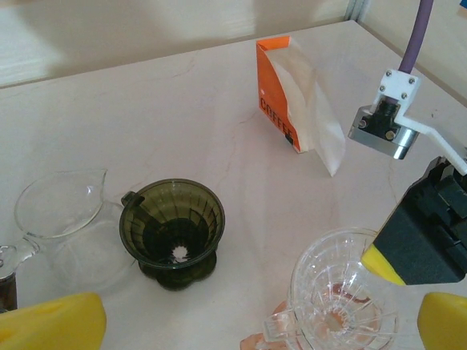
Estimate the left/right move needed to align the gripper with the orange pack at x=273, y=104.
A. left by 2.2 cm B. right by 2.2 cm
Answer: B
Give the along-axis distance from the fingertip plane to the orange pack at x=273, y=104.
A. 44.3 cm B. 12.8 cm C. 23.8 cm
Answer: A
